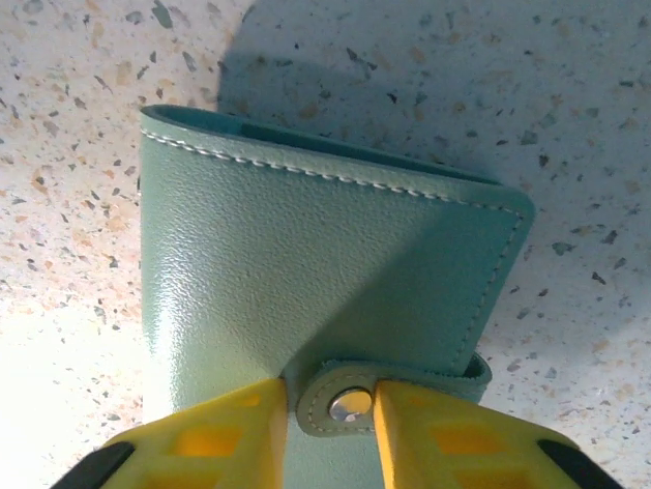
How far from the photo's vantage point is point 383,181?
70mm

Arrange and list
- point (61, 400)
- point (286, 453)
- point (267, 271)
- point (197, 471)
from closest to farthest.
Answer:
point (197, 471), point (267, 271), point (286, 453), point (61, 400)

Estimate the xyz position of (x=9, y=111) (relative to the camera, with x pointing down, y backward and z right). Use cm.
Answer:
(-3.0, -9.2, -7.2)

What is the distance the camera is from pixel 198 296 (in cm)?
8.2

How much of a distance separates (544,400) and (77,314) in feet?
0.434

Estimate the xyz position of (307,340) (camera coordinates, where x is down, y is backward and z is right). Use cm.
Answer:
(2.0, -8.3, -0.4)

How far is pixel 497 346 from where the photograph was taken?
0.103m

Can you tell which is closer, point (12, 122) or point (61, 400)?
point (12, 122)

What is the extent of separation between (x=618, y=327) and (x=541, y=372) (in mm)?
21

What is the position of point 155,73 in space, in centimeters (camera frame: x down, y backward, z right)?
(-3.6, -8.5, -3.6)

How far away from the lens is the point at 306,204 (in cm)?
7.2

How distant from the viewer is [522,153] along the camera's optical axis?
3.26 inches

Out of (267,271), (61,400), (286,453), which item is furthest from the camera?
(61,400)

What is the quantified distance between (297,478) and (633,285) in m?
0.093

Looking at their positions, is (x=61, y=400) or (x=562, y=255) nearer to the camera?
(x=562, y=255)

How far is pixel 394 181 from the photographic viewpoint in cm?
7.0

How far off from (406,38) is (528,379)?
3.49 inches

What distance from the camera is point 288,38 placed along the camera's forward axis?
0.079 meters

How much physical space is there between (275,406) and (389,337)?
2.6cm

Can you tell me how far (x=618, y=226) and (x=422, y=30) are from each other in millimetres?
59

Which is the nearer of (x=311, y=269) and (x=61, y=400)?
(x=311, y=269)

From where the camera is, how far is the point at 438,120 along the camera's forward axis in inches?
3.24

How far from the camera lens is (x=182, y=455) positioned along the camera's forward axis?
6.6cm
